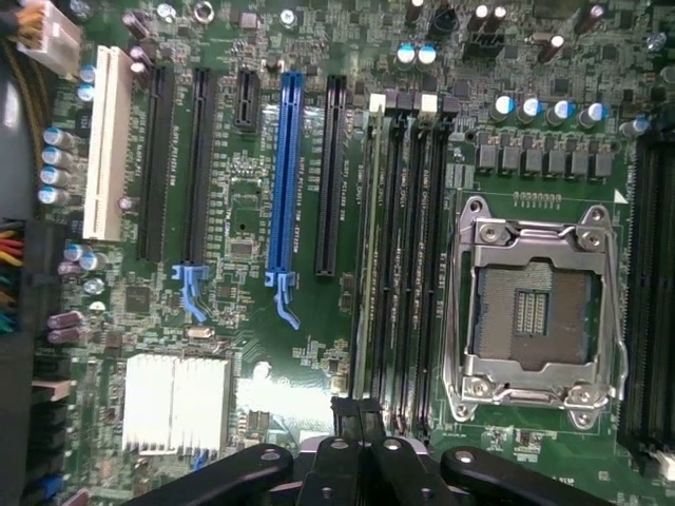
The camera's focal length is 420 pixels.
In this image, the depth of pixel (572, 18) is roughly 7.5in.
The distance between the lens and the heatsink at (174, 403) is 7.3in.
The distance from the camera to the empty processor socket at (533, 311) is 7.4in.
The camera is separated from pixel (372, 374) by 7.5in.
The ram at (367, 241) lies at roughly 7.5in from the camera.
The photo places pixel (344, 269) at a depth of 7.6in.
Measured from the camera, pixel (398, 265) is 7.5in away.
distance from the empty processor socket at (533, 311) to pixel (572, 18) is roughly 5.4in
